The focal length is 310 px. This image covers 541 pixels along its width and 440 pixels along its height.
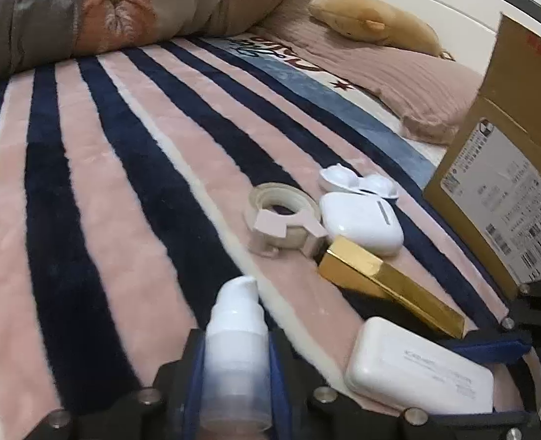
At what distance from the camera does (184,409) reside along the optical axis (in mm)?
66

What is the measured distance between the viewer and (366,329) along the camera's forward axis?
0.126 m

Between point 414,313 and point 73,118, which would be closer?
point 414,313

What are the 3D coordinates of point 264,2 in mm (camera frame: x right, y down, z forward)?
(2, -431, 486)

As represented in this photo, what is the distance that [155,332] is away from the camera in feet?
0.356

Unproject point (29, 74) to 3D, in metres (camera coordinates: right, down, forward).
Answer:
(-0.327, -0.223, 0.292)

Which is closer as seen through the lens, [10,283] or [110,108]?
[10,283]

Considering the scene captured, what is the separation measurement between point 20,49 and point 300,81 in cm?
39.7

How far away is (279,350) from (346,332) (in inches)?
1.90

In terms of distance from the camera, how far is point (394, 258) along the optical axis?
0.583 feet

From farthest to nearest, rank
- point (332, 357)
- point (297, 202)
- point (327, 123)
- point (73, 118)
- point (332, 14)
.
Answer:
point (332, 14) > point (327, 123) > point (73, 118) > point (297, 202) > point (332, 357)

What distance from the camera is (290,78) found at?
391mm

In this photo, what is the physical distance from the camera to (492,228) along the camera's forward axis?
0.192m

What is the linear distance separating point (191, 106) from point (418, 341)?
256mm

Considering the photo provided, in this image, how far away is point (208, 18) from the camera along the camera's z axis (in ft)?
1.497

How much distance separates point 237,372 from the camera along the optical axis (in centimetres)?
8.8

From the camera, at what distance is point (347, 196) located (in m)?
0.187

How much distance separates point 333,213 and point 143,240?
10.6 cm

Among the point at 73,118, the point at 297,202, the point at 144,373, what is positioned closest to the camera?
the point at 144,373

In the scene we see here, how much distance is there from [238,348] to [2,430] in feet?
0.327

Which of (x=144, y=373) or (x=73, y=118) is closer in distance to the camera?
(x=144, y=373)

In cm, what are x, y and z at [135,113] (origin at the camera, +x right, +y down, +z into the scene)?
(-11.3, -9.6, 23.5)

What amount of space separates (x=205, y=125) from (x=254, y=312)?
0.177m
